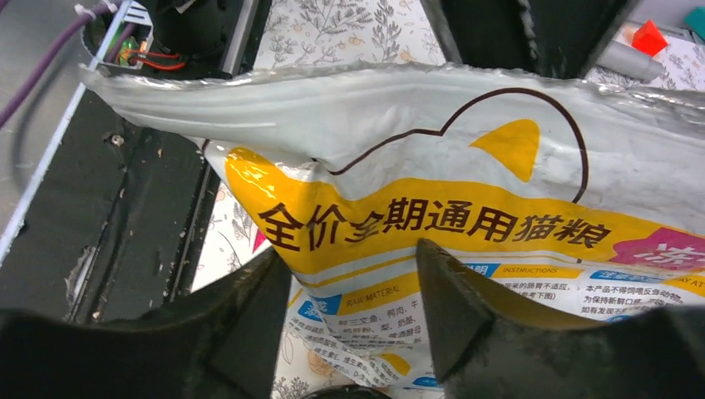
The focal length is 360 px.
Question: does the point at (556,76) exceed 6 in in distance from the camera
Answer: no

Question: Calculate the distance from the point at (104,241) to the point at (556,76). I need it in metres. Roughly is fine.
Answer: 0.33 m

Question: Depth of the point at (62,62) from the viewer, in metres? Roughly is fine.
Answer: 0.34 m

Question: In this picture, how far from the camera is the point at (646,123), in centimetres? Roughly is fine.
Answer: 11 cm

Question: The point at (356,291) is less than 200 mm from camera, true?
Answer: yes

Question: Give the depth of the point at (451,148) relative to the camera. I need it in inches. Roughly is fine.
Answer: 4 in

